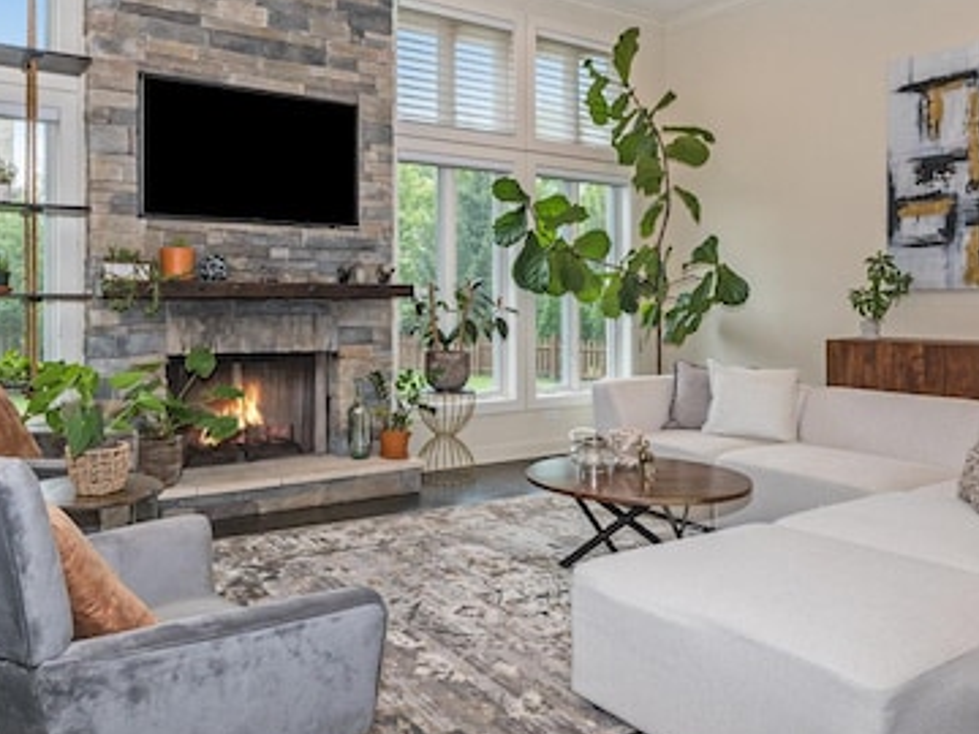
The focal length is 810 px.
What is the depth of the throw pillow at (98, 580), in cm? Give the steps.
Endpoints: (54, 504), (85, 638)
Actual size ≈ 26.4 cm
Size in pixels = √((85 − 54)² + (638 − 504)²) = 138 px
Distance from the camera = focal length × actual size / size in pixels = 810 × 26.4 / 138 = 155.0 cm
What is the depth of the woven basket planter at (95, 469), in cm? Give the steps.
Endpoints: (66, 468), (132, 468)
Actual size ≈ 24.8 cm
Size in pixels = 132 − 66 = 66 px
Distance from the camera = focal length × actual size / size in pixels = 810 × 24.8 / 66 = 304.4 cm
